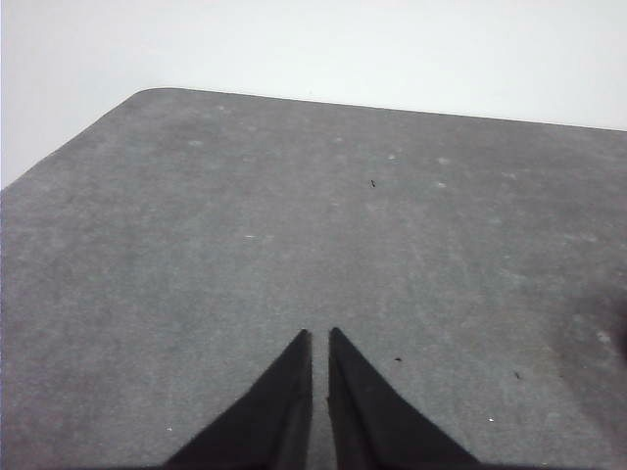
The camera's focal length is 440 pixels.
**So how far away from us is pixel (9, 294) in this picture? A rough figure will do. Use a full sentence.**
The z-distance from the camera to pixel (9, 294) is 30 centimeters.

**Estimate how far from the lens pixel (371, 292) is. A rough figure will do. Use a full sentence.**
The distance between the lens and pixel (371, 292) is 33 centimeters.

**Any idea how far pixel (473, 55) is from pixel (480, 349)? A rough figure will do. Use a full sentence.**
The distance of pixel (473, 55) from pixel (480, 349) is about 53 centimeters.

**closer to camera: pixel (68, 399) or pixel (473, 55)? Use a full sentence.**
In the depth comparison of pixel (68, 399) and pixel (473, 55), the closer one is pixel (68, 399).

**How far is it from pixel (485, 30) over to pixel (9, 294)? A rough figure will do. Use a full sentence.**
Measured in 3D, the distance from pixel (485, 30) to pixel (9, 294) is 66 centimeters.

**Pixel (373, 322) is how far from the camera? A rough figure will do. Use a full sentence.**
Pixel (373, 322) lies at roughly 30 centimeters from the camera.

